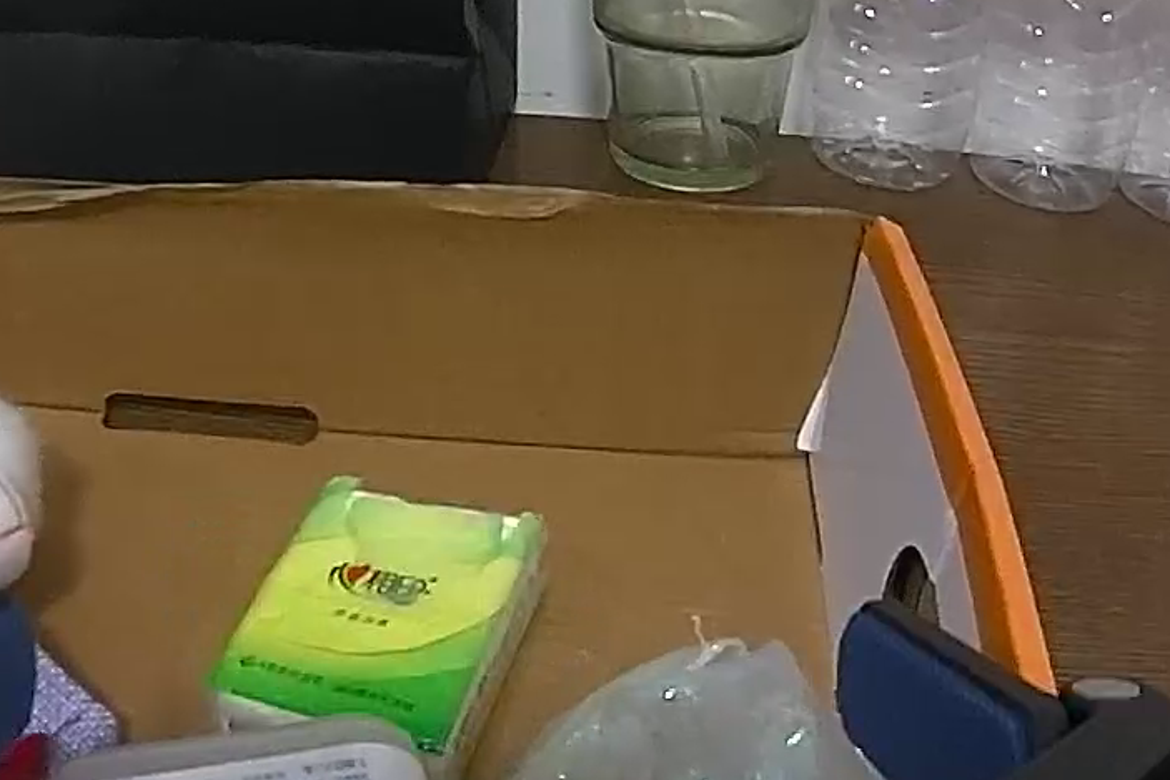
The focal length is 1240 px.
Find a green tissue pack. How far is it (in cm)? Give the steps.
Location: (396, 607)
Opposite edges: (263, 583), (507, 663)
Apparent size = √((507 - 263)² + (663 - 583)²) = 257 px
True size ≈ 5.1 cm
Depth = focal length · true size / apparent size = 1240 · 5.1 / 257 = 24.6 cm
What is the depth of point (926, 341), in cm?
22.5
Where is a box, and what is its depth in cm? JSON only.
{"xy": [729, 411], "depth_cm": 30.1}
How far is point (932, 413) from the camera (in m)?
0.216
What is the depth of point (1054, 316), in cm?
36.4
